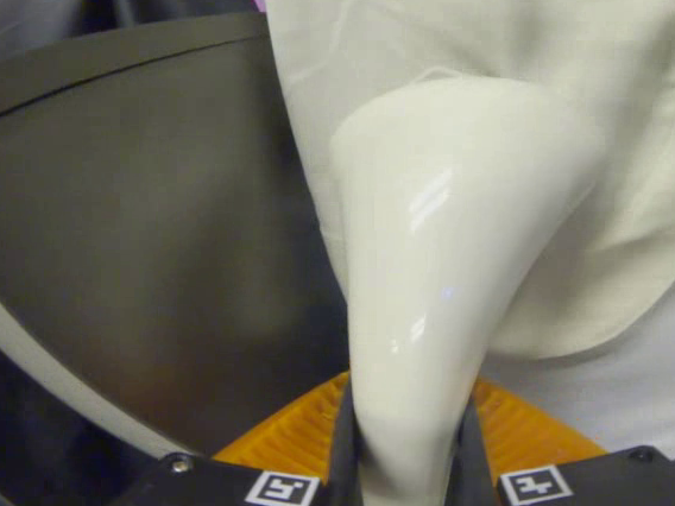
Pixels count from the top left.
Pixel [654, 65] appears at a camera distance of 10.2 cm.
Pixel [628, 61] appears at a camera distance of 10.4 cm.
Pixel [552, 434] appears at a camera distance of 8.9 cm.
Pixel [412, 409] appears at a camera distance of 10.6 cm.
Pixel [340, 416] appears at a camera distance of 11.4 cm.
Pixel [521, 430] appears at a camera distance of 9.4 cm.
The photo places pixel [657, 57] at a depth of 9.9 cm.
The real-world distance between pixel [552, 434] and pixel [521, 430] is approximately 0.9 cm.
